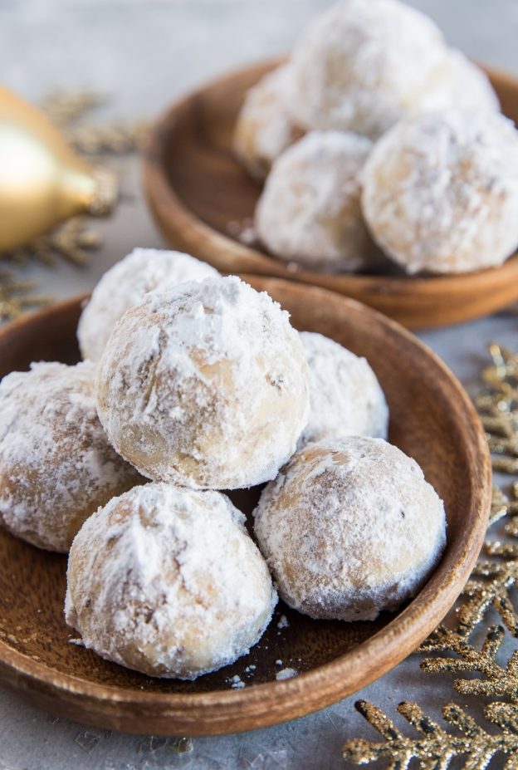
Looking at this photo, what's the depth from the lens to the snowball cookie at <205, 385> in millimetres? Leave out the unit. 224
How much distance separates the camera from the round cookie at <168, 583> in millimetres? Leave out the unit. 218
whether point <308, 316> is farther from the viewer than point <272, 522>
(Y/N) Y.
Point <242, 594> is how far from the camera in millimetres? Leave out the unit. 222
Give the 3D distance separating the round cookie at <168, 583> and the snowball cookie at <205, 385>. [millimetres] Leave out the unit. 35
